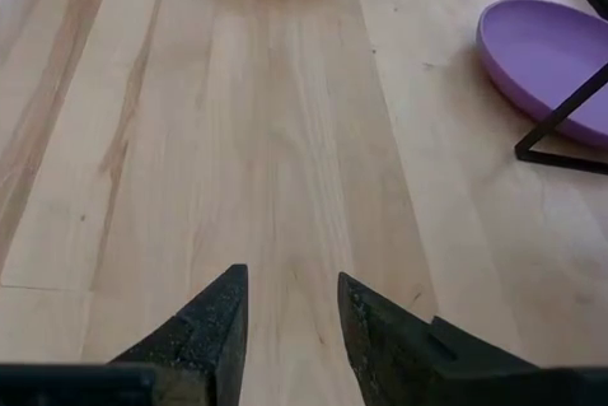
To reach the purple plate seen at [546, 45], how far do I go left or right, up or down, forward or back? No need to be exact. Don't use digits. Right two hundred eighty-two millimetres, up sixty-six millimetres, forward three hundred thirty-nine millimetres.
